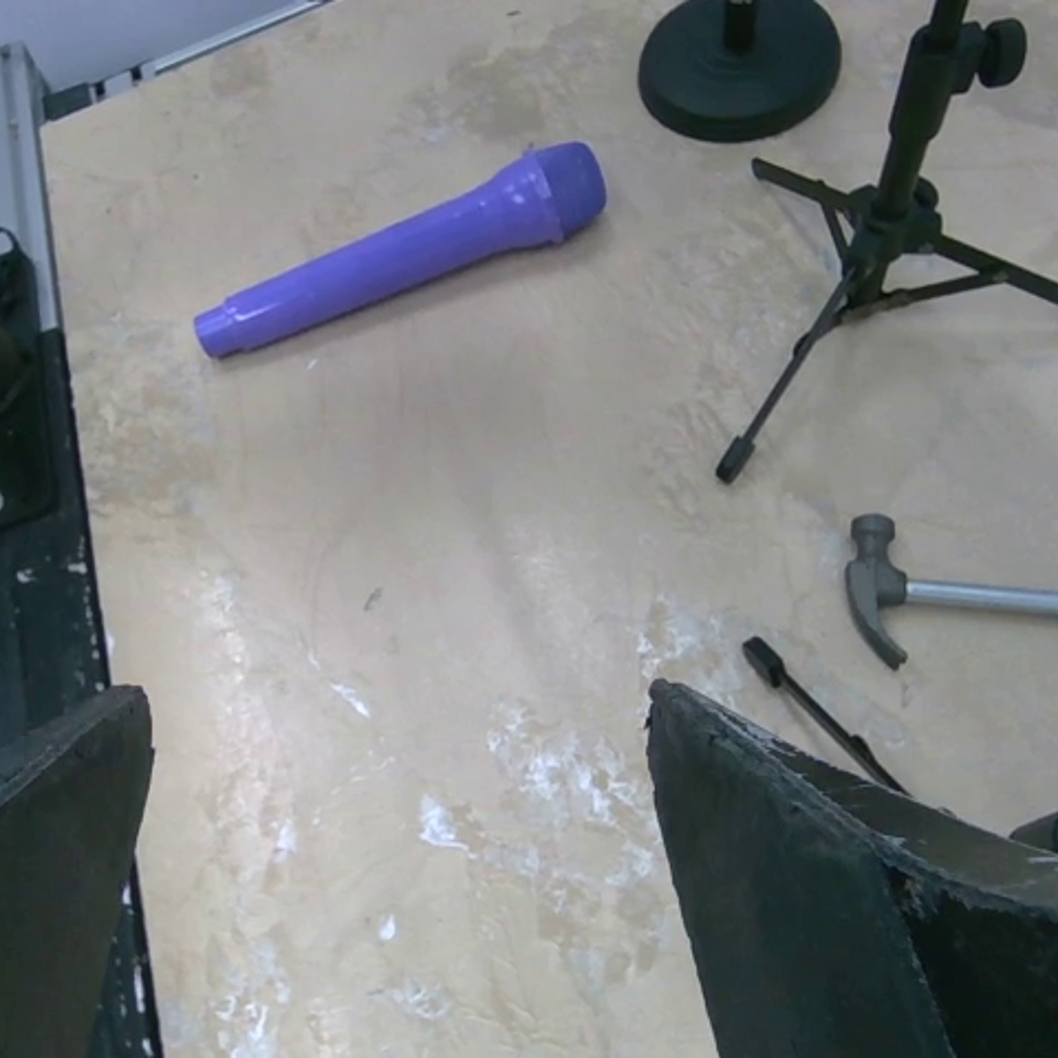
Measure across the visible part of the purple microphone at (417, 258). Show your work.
True size ≈ 22.7 cm
Edge pixels: (217, 356), (598, 170)
Apparent size = sqrt((598 - 217)^2 + (356 - 170)^2) = 424 px
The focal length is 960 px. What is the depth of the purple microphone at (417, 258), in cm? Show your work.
Depth = focal length * true size / apparent size = 960 * 22.7 / 424 = 51.4 cm
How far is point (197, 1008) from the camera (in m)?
0.409
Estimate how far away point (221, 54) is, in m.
0.663
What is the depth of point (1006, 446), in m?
0.426
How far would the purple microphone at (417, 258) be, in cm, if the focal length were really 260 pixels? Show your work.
Depth = focal length * true size / apparent size = 260 * 22.7 / 424 = 13.9 cm
